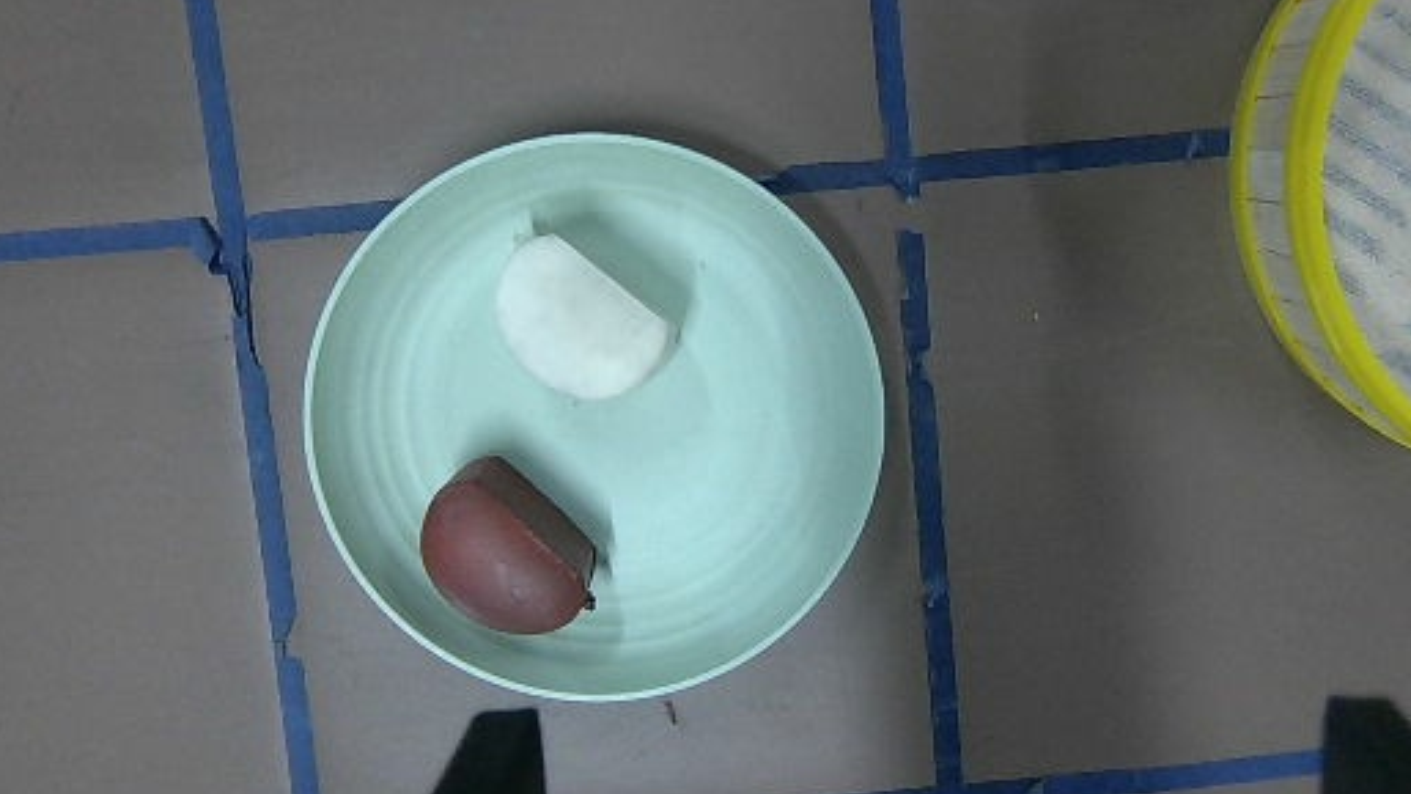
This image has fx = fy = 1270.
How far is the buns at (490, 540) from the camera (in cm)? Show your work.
Real size ≈ 6.5 cm
Opposite edges: (440, 490), (572, 622)
Size in pixels = √((572 - 440)² + (622 - 490)²) = 187 px
Depth = focal length × real size / size in pixels = 1270 × 6.5 / 187 = 44.1 cm
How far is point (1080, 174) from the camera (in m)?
0.463
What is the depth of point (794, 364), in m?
0.462
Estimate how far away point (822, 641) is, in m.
0.479
